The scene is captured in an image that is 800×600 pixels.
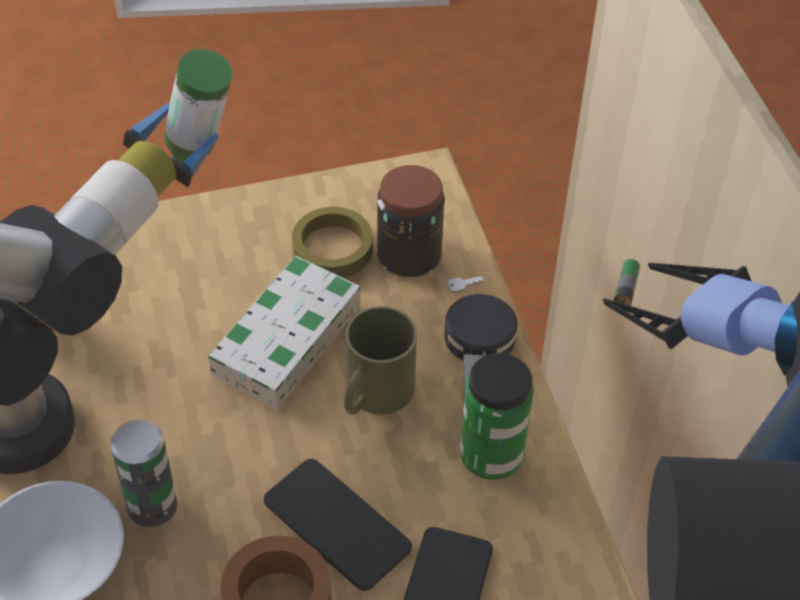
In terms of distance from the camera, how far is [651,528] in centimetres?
87.8

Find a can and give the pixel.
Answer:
(480, 326)

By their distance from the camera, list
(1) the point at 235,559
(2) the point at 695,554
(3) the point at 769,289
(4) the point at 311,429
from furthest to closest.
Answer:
(4) the point at 311,429, (1) the point at 235,559, (3) the point at 769,289, (2) the point at 695,554

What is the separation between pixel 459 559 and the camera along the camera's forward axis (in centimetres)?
145.9

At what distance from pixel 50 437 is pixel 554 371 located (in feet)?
3.21

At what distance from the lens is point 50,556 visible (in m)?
1.46

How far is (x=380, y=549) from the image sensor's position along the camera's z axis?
146.5 centimetres

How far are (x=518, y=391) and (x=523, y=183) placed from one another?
4.695ft

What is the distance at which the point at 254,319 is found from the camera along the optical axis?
5.308ft

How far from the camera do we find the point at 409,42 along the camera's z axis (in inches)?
121.23

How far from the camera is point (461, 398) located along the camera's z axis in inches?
62.95

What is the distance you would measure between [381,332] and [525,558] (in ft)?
1.00

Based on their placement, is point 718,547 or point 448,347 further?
point 448,347

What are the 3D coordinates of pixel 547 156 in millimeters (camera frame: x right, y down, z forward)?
(302, -294, 2862)

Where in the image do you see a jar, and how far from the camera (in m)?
(410, 220), 1.628 m

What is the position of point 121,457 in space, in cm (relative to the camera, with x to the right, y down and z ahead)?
(-27.6, 15.6, 138.6)

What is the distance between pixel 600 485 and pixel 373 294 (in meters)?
0.63

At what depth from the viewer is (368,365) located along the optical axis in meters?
1.51

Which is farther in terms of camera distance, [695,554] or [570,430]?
[570,430]
